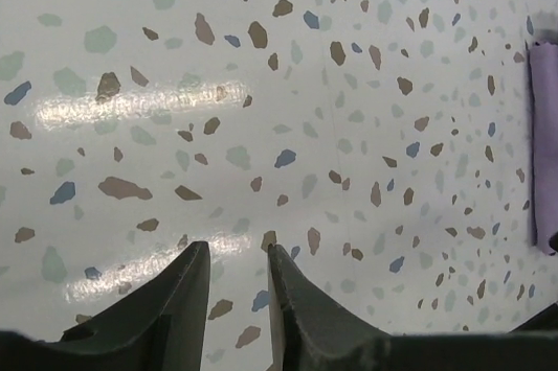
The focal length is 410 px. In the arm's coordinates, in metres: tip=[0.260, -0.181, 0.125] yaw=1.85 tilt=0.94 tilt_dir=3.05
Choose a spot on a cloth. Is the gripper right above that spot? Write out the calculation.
Cloth: pixel (552, 136)
Spot straight below the gripper: (157, 225)
Error right in the image ≈ 0.420 m
Error up in the image ≈ 0.081 m
Image right, in the arm's axes = (cos(yaw), sin(yaw)) = (cos(1.85), sin(1.85)) = (-0.276, 0.961)
Image up, in the arm's axes = (-sin(yaw), cos(yaw)) = (-0.961, -0.276)
Move = error right × image right + error up × image up = 0.420 × (-0.276, 0.961) + 0.081 × (-0.961, -0.276) = (-0.194, 0.381) m
New position = tip + move = (0.260, -0.181) + (-0.194, 0.381) = (0.066, 0.200) m
Length of the move = √((-0.194)² + 0.381²) = 0.428 m
Lined up (within 0.02 m)? 0.428 ≥ 0.02, so no
